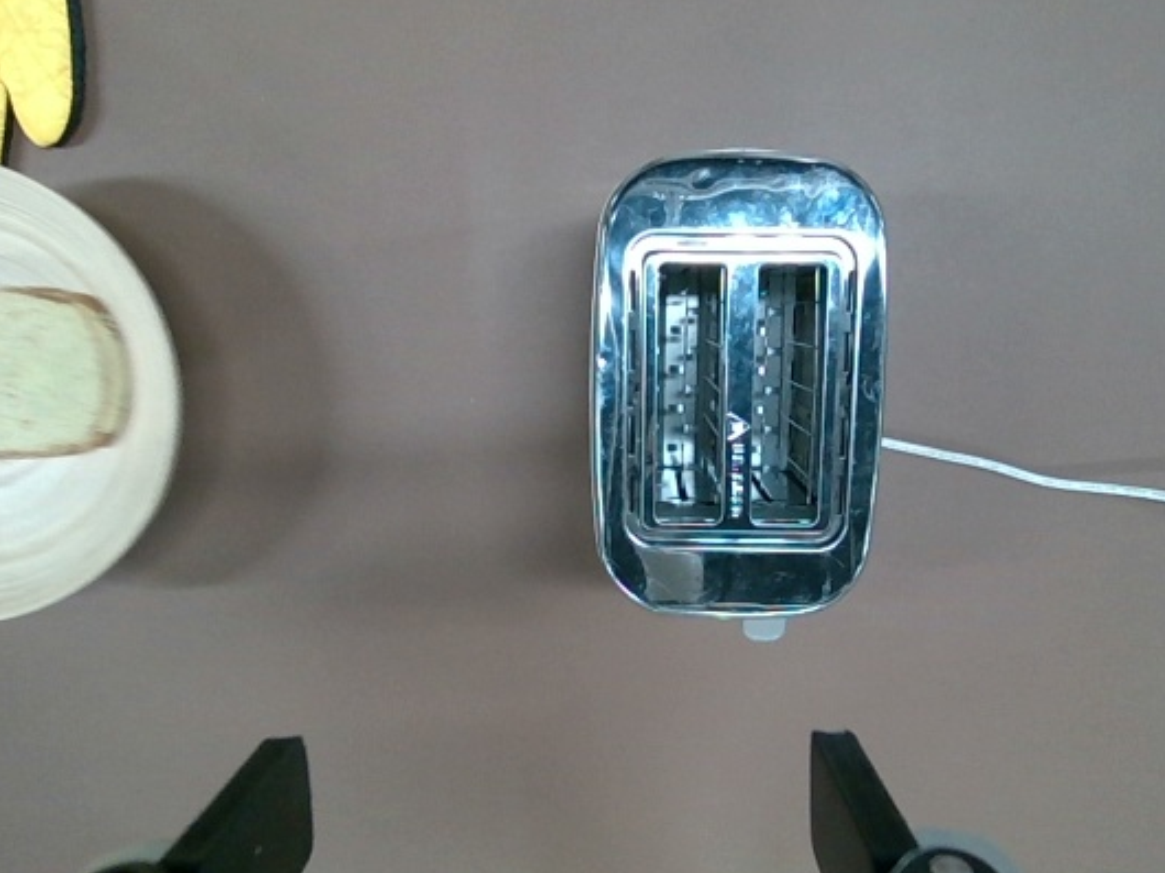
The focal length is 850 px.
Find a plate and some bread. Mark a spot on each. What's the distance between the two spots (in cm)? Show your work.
Plate: pixel (7, 535), depth ≈ 65.1 cm
Bread: pixel (18, 370), depth ≈ 61.7 cm
Gap across the image ≈ 12.9 cm
Depth gap = 65.1 - 61.7 = 3.4 cm
Distance = √(gap across the image² + depth gap²) = √(12.9² + 3.4²) = 13.3 cm
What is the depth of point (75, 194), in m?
0.626
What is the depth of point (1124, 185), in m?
0.597
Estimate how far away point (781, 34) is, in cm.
58.9
